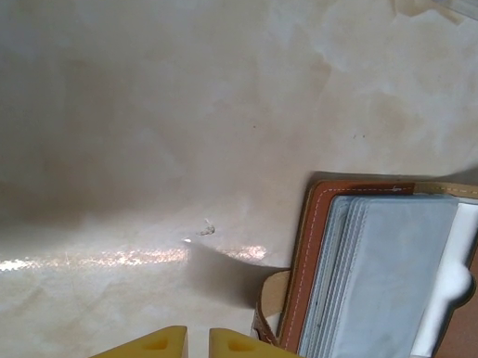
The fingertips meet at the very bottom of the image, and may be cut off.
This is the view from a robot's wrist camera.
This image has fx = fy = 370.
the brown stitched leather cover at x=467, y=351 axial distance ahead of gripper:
3 in.
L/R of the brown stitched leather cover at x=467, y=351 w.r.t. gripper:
Right.
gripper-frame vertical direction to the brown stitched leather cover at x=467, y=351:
Down.
